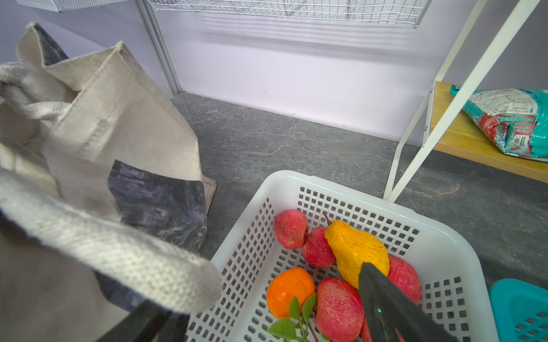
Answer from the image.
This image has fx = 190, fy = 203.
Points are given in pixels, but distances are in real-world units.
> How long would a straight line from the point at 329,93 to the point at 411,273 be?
0.443 metres
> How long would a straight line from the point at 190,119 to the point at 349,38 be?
0.499 metres
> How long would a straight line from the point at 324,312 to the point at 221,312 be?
0.121 metres
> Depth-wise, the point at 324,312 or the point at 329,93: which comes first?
the point at 324,312
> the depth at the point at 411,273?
0.241 metres
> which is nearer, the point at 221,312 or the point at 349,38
the point at 221,312
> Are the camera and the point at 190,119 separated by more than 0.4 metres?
yes
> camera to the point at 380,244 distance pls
0.245 metres
